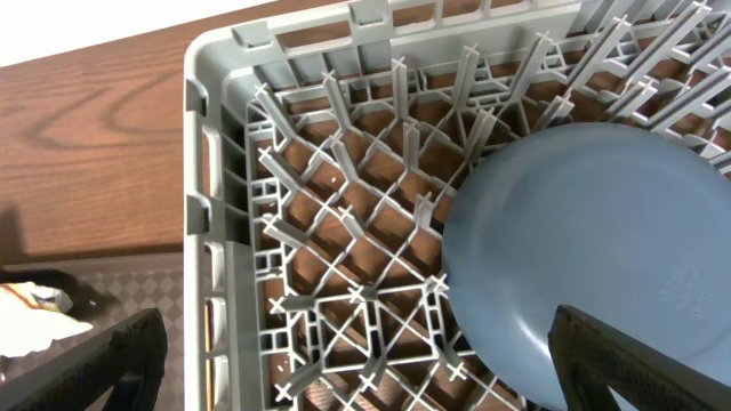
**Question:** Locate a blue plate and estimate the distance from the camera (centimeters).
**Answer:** 594,251, 21 cm

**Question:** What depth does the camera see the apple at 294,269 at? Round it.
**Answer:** No apple in view, so I can't say.

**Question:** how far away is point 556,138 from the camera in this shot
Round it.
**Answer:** Roughly 24 cm from the viewpoint.

